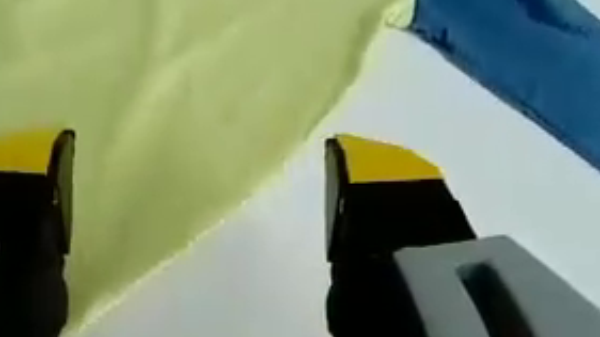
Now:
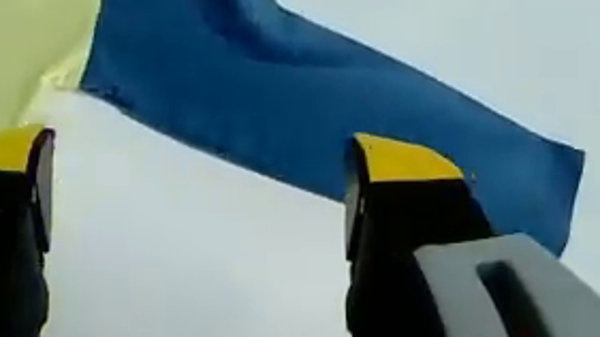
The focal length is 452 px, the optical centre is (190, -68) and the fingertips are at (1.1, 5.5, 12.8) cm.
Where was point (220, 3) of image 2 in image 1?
out of view
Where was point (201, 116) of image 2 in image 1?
[510, 72]
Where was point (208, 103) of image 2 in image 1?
[512, 60]
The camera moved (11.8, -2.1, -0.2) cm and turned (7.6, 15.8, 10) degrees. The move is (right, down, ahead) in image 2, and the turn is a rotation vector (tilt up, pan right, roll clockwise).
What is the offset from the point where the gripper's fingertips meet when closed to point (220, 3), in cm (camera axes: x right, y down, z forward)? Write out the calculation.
In image 1: out of view, so can't triangulate
Depth by eye ≈ 27.7 cm
Right of the camera = (x - centre x) * depth / focal length = (220 - 190) * 27.7 / 452 = 1.8 cm
Down from the camera = (y - centre y) * depth / focal length = (3 - (-68)) * 27.7 / 452 = 4.4 cm
From the fingertips = (right, down, depth) - fingertips = (1.8, 4.4, 27.7) - (1.1, 5.5, 12.8) = (0.7, -1.1, 14.9) cm
Between the fingers? no
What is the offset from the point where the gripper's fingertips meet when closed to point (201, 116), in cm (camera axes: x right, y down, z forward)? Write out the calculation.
In image 1: (510, 72)
Lens distortion: too large to triangulate
Depth by eye ≈ 21.8 cm
Right of the camera ≈ 0.6 cm
Down from the camera ≈ 9.4 cm
From the fingertips = (right, down, depth) - fingertips = (0.6, 9.4, 21.8) - (1.1, 5.5, 12.8) = (-0.5, 3.9, 9.0) cm
Between the fingers? no
